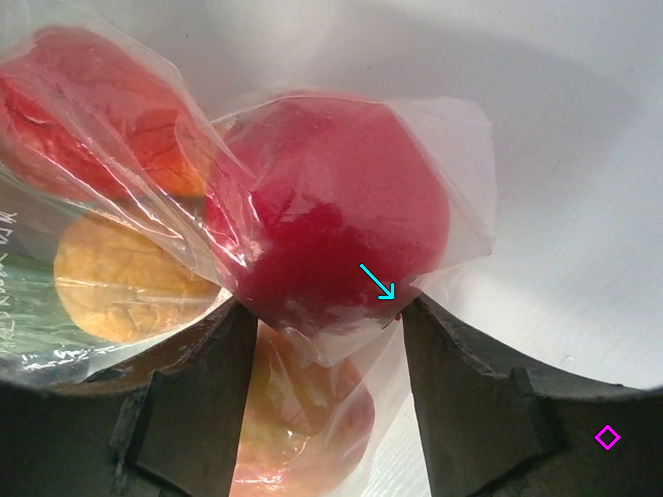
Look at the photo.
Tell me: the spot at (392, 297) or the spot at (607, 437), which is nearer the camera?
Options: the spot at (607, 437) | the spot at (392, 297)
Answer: the spot at (607, 437)
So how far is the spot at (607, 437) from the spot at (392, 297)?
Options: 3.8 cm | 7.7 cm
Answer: 7.7 cm
